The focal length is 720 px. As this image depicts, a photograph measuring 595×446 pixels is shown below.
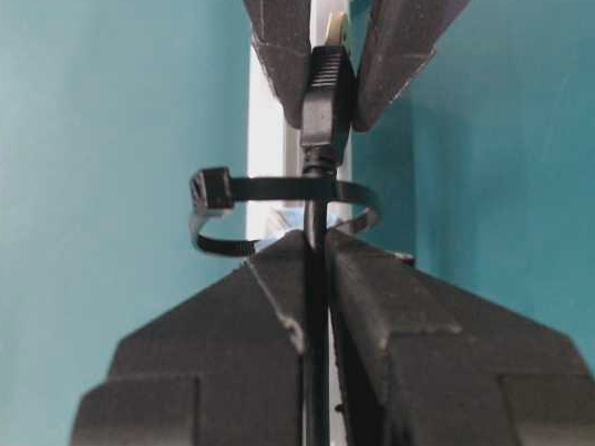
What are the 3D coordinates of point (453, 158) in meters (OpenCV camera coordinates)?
(0.050, -0.021, 0.233)

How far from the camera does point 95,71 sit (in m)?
0.24

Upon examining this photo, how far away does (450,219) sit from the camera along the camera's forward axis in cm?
22.8

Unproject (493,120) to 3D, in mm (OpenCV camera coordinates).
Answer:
(63, -33, 235)

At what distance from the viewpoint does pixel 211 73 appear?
9.47 inches

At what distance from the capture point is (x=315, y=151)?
158 mm

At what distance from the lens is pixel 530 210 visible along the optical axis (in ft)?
0.75

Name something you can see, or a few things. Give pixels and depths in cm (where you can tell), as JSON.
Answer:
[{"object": "cable", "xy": [313, 209]}, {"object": "plug", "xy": [327, 86], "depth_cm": 14.1}]

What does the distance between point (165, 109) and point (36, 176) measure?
1.88 inches

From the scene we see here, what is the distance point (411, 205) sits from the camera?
0.23m

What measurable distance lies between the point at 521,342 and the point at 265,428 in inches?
1.32

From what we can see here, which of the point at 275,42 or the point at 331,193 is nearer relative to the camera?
the point at 275,42

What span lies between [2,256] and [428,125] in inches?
5.63

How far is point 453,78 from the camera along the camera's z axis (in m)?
0.24

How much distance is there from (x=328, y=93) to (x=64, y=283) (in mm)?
123

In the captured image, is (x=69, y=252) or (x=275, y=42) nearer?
(x=275, y=42)

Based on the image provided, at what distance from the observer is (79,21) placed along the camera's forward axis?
24.6 centimetres
